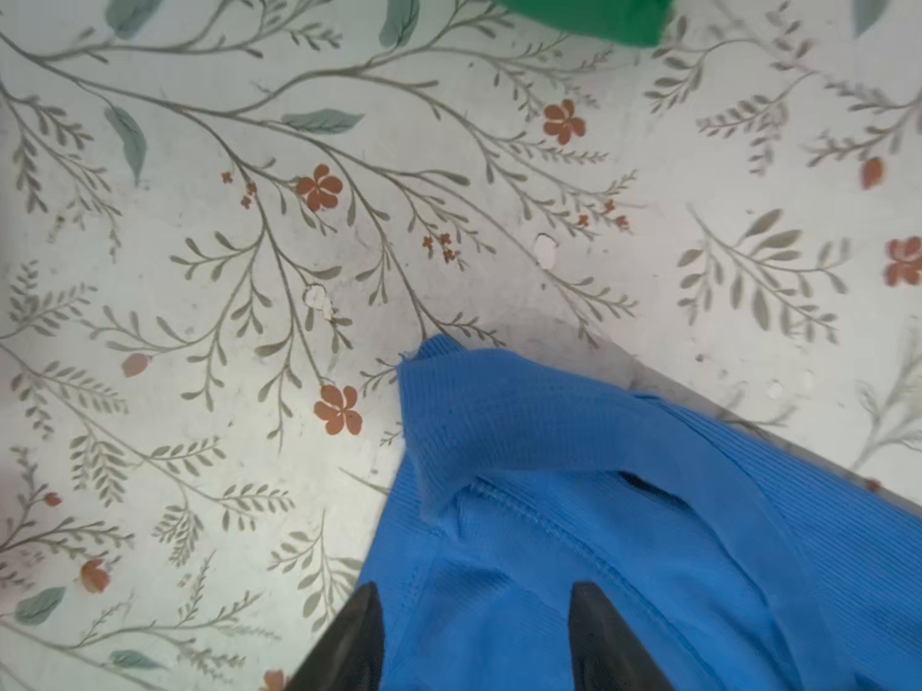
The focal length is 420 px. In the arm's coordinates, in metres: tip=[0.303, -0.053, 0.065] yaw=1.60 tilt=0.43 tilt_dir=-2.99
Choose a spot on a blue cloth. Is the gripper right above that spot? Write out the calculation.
Blue cloth: pixel (629, 517)
Spot straight below the gripper: (486, 519)
Offset right in the image ≈ 0.049 m
Offset up in the image ≈ 0.003 m
Image right, in the arm's axes = (cos(yaw), sin(yaw)) = (cos(1.60), sin(1.60)) = (-0.029, 1.000)
Image up, in the arm's axes = (-sin(yaw), cos(yaw)) = (-1.000, -0.029)
Move = offset right × image right + offset up × image up = 0.049 × (-0.029, 1.000) + 0.003 × (-1.000, -0.029) = (-0.004, 0.049) m
New position = tip + move = (0.303, -0.053) + (-0.004, 0.049) = (0.299, -0.004) m
Distance to move = √((-0.004)² + 0.049²) = 0.049 m
Lined up (within 0.02 m)? 0.049 ≥ 0.02, so no
